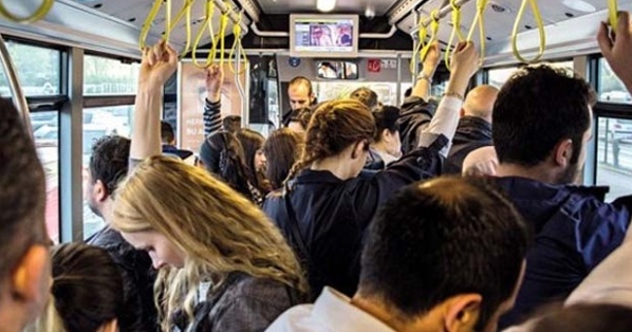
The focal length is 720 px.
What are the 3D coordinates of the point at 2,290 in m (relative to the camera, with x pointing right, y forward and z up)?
(-0.28, 0.64, -0.11)

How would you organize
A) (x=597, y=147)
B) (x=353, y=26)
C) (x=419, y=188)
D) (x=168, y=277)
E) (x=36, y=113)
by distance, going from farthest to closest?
1. (x=353, y=26)
2. (x=597, y=147)
3. (x=36, y=113)
4. (x=168, y=277)
5. (x=419, y=188)

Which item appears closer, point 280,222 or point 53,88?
point 280,222

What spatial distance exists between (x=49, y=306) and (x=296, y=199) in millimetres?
928

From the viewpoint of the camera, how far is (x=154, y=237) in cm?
150

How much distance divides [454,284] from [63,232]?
288cm

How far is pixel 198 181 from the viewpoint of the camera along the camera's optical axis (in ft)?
5.07

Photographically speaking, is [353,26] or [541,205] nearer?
[541,205]

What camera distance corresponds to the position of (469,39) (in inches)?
90.8

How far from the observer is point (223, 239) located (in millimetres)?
1483

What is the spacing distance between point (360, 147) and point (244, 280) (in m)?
0.90

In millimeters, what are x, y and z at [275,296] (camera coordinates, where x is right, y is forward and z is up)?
(-82, 1443, -263)

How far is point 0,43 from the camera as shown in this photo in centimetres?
109

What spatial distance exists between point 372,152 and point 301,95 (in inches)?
75.6

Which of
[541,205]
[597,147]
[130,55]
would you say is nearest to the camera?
[541,205]

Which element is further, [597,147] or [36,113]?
[597,147]

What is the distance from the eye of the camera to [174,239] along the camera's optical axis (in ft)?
4.83

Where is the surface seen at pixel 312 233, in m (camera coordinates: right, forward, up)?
(-0.01, 2.09, -0.20)

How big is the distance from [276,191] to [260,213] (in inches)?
30.1

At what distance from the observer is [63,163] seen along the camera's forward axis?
342 centimetres

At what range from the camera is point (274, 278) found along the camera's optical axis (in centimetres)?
147

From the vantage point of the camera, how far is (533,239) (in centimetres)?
122

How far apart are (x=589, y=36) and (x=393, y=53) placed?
12.1 ft
